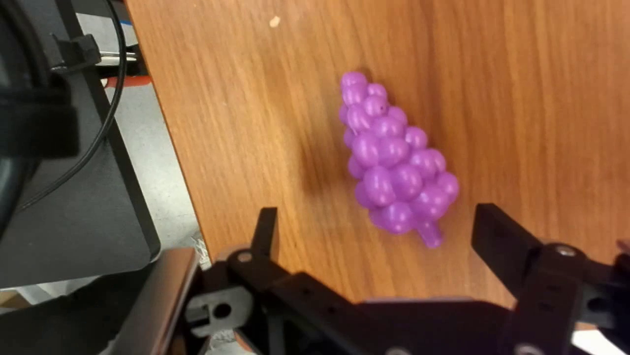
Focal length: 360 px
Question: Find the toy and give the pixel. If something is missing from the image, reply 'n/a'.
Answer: column 393, row 158

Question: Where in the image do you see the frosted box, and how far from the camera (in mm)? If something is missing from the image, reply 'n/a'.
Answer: n/a

